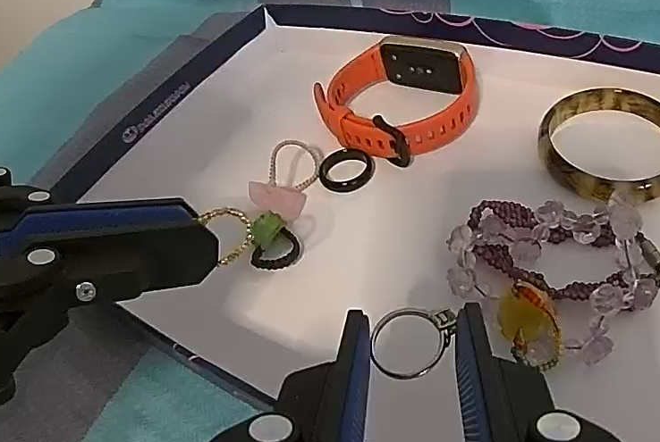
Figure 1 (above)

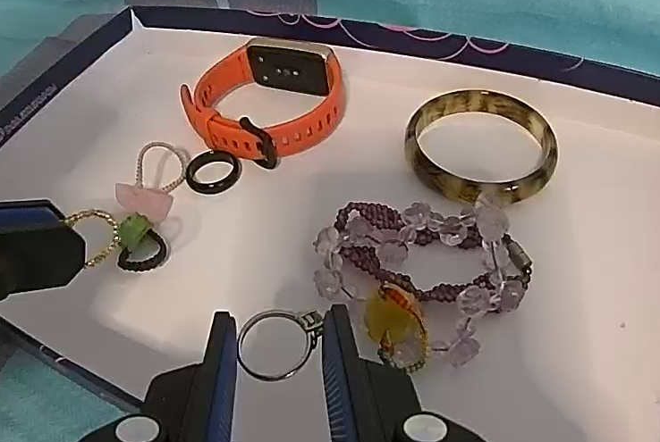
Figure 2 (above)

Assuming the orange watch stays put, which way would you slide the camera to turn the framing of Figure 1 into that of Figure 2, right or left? right
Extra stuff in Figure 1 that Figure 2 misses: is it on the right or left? left
